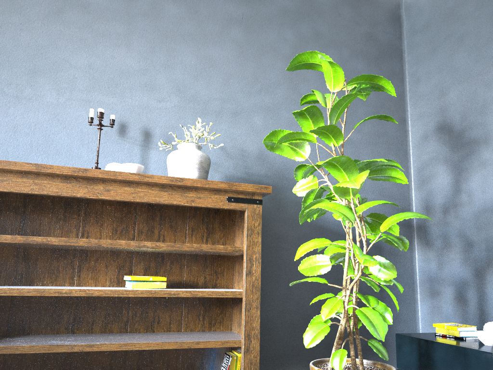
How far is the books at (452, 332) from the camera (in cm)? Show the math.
Opposite edges: (433, 326), (477, 330)
Physical size ≈ 24.6 cm
Apparent size = √((477 - 433)² + (330 - 326)²) = 44 px
Focal length ≈ 430 px
Depth = focal length · physical size / apparent size = 430 · 24.6 / 44 = 240.4 cm
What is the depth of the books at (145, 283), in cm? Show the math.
Opposite edges: (125, 282), (166, 283)
Physical size ≈ 21.9 cm
Apparent size = √((166 - 125)² + (283 - 282)²) = 41 px
Depth = focal length · physical size / apparent size = 430 · 21.9 / 41 = 229.7 cm
